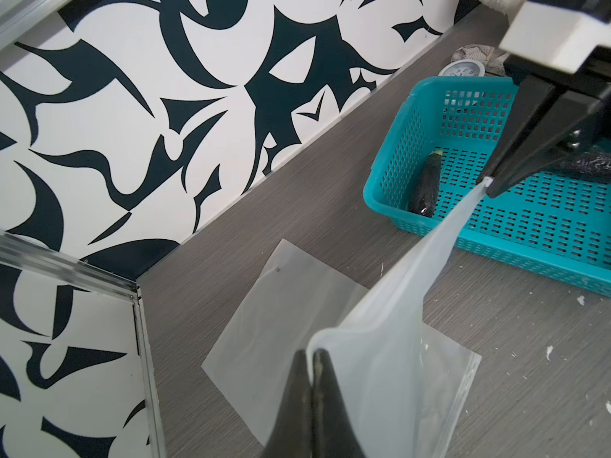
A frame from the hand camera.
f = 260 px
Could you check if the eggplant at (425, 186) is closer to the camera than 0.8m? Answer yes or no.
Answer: Yes
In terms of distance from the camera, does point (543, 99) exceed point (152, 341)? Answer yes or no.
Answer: No
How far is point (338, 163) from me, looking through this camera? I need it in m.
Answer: Roughly 0.550m
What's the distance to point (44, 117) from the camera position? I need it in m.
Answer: Roughly 0.378m
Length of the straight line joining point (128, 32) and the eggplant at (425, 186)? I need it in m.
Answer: Roughly 0.497m
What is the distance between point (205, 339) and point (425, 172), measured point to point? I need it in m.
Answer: Roughly 0.470m
